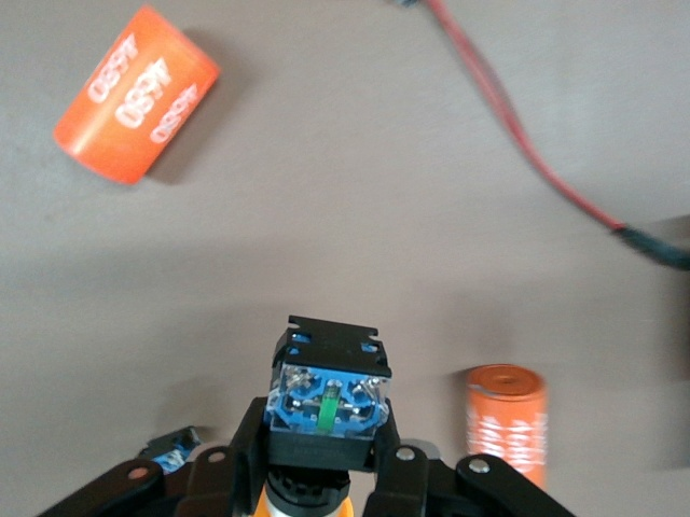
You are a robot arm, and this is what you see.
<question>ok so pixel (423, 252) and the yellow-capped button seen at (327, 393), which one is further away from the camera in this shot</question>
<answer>Pixel (423, 252)</answer>
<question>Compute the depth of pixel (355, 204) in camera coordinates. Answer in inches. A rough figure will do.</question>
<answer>10 in</answer>
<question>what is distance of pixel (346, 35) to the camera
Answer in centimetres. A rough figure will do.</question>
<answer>24 cm</answer>
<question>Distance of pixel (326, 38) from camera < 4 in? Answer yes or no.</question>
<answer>No</answer>
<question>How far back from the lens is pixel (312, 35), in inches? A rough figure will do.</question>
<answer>9 in</answer>
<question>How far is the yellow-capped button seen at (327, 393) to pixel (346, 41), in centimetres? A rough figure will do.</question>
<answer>20 cm</answer>
